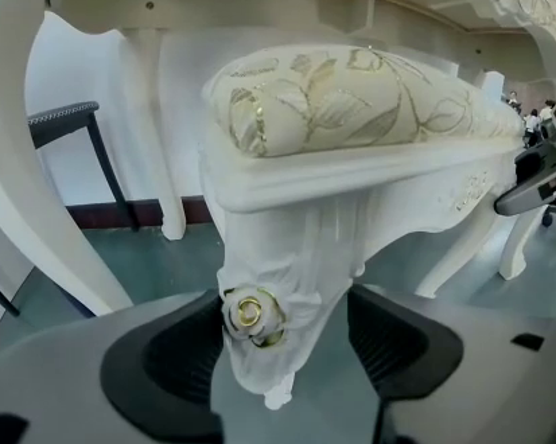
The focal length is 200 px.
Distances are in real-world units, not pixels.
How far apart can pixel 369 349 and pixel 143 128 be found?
0.513 m

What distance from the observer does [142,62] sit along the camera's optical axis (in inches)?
11.19

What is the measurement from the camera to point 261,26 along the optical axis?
0.996ft

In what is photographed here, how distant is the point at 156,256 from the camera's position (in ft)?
1.715

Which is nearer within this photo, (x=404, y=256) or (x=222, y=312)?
(x=222, y=312)

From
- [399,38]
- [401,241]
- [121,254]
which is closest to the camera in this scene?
[399,38]

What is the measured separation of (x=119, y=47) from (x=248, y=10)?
268mm

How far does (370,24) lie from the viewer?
0.817 feet

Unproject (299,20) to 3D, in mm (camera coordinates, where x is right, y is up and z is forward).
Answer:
(44, 413, 297)

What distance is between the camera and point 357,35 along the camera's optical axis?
0.314 metres

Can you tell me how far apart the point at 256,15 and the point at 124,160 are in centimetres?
49.6

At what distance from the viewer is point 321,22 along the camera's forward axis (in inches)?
11.79

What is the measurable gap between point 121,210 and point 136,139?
277 millimetres

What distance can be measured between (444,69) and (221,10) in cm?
65.0

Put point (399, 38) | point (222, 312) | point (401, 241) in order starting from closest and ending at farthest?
1. point (222, 312)
2. point (399, 38)
3. point (401, 241)

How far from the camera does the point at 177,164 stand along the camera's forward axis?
1.658ft

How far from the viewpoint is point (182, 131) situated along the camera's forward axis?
1.475 feet

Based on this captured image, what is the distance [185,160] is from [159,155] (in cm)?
9.0

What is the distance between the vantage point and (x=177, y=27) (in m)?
0.263

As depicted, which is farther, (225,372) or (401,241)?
(401,241)

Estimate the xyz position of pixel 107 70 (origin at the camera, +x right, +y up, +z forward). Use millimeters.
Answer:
(-411, 341, 312)

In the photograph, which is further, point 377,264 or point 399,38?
point 377,264

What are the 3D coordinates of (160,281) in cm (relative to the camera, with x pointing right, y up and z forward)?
(-28.7, -15.4, 46.1)
